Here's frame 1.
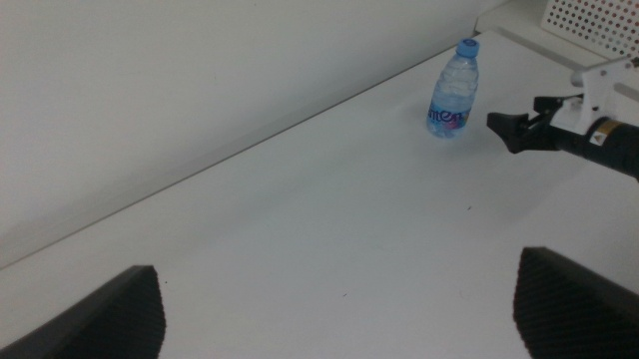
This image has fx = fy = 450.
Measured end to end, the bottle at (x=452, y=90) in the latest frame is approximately 6 inches.
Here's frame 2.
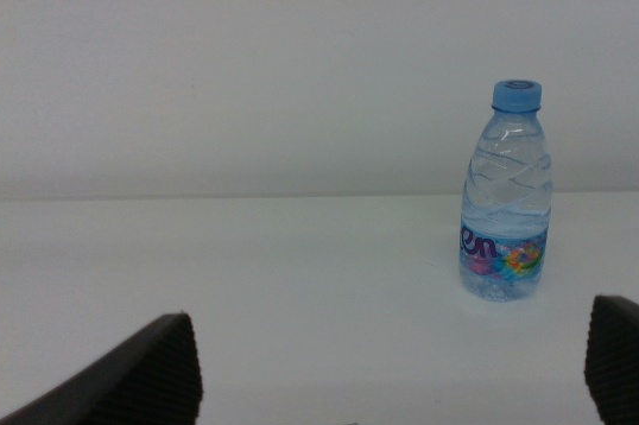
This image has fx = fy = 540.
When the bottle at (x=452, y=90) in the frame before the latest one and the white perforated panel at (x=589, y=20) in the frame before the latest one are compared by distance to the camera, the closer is the bottle.
